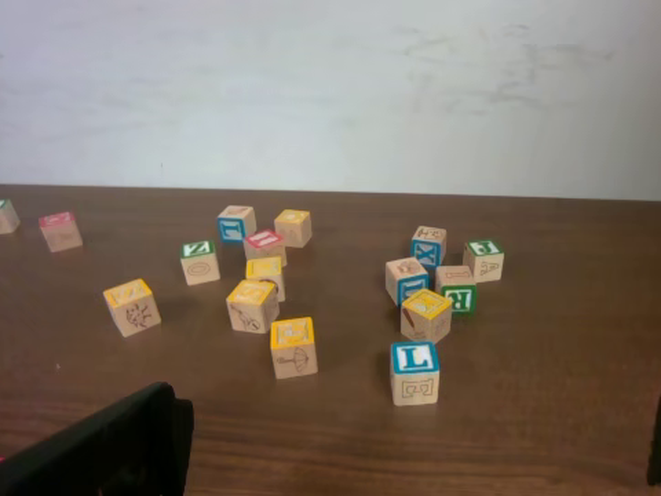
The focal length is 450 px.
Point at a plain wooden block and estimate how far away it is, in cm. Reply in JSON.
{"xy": [406, 276], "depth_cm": 40.4}
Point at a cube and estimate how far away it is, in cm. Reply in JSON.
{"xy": [128, 298], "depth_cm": 36.8}
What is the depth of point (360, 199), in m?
0.626
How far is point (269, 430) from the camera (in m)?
0.291
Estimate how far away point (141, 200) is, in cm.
61.0
